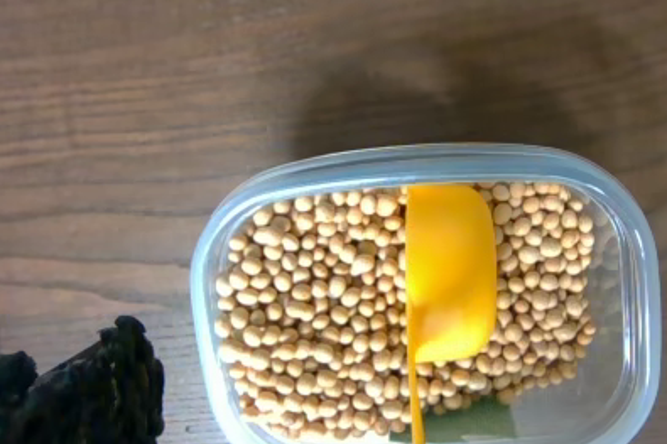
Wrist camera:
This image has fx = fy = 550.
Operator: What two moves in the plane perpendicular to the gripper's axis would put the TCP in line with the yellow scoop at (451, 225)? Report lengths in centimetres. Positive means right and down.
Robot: [1, 3]
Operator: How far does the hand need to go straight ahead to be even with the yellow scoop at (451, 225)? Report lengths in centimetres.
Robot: 10
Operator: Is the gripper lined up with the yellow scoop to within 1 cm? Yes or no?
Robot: No
